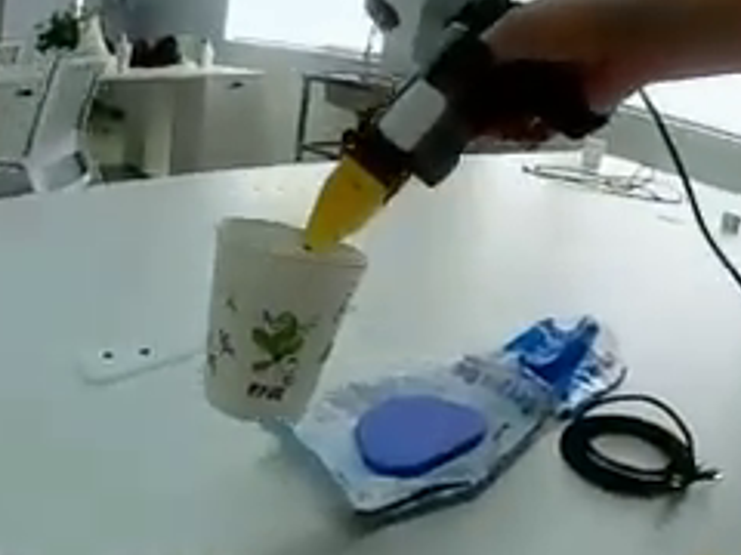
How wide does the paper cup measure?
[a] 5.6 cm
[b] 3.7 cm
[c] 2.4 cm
[a] 5.6 cm
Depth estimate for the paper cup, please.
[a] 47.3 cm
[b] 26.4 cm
[b] 26.4 cm
